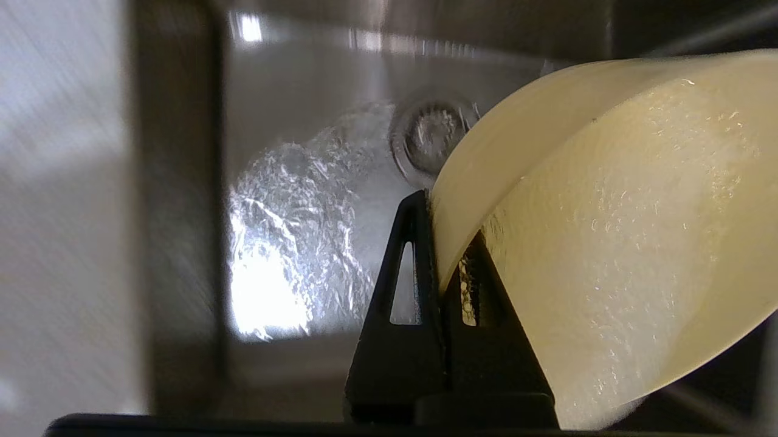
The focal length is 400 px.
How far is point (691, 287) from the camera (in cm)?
15.0
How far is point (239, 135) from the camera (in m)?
0.42
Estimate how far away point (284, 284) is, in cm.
44.7
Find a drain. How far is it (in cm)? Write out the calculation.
Pixel: (436, 117)
Opposite edges: (399, 169), (451, 93)
Apparent span = √((451 - 399)² + (169 - 93)²) = 92 px
Real span ≈ 11.0 cm
Depth = focal length · real span / apparent span = 400 · 11.0 / 92 = 47.8 cm
